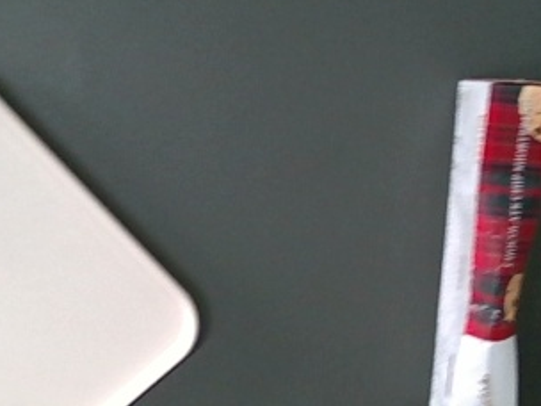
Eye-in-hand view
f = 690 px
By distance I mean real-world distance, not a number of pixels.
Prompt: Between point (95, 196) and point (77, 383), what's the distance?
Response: I get 133 mm.

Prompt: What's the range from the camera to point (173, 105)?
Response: Depth: 452 mm.

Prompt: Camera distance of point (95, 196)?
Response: I'd say 462 mm.

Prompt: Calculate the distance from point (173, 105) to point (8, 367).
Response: 216 mm or so.

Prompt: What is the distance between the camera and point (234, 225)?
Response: Close to 466 mm.

